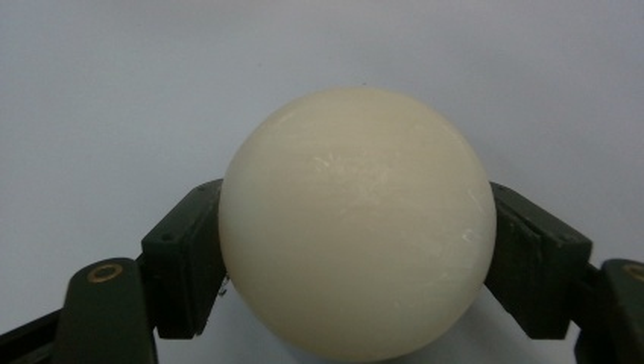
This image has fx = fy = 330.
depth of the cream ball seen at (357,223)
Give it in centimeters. 6.7 cm
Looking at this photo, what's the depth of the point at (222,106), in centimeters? 13.1 cm
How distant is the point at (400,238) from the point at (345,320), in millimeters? 20 mm
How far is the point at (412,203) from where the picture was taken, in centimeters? 6.8 cm
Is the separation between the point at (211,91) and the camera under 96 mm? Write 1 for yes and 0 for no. 0
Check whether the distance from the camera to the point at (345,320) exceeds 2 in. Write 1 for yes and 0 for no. 1
